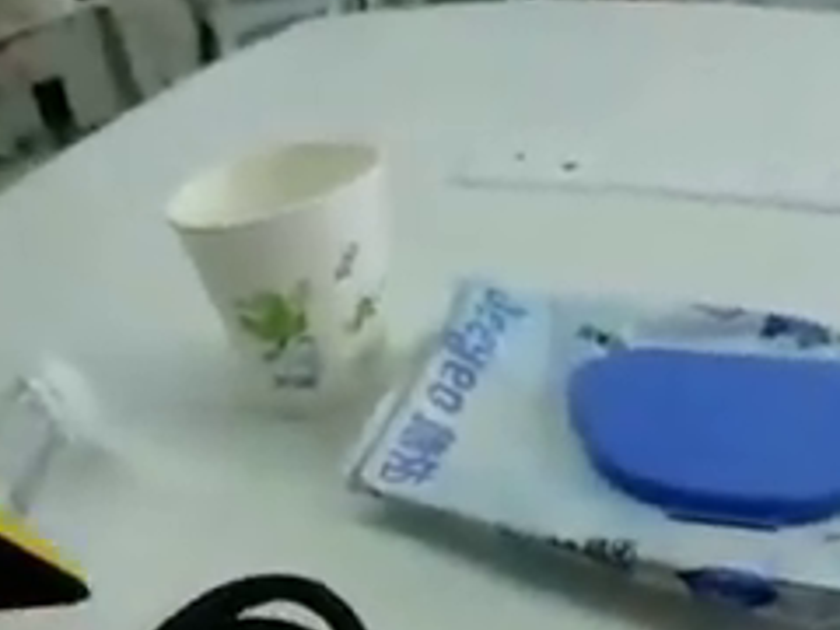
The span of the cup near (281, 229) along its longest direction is 9.5cm.
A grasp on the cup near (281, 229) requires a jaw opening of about 5.8cm.
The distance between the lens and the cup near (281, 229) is 21.3cm.
